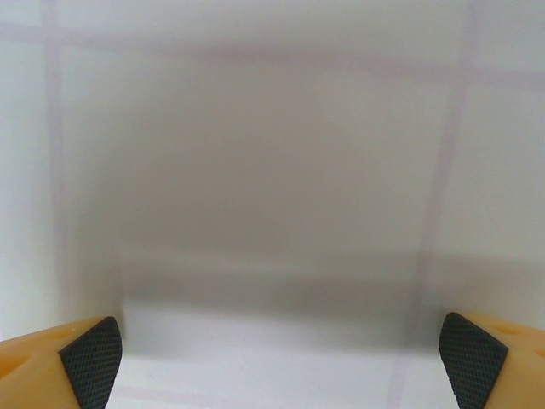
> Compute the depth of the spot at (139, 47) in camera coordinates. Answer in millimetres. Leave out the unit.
80
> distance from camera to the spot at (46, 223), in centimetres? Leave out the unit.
9.1
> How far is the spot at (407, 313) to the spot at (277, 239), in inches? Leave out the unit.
1.7
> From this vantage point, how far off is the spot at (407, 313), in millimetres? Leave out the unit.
93
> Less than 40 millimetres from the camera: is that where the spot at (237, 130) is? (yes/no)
No
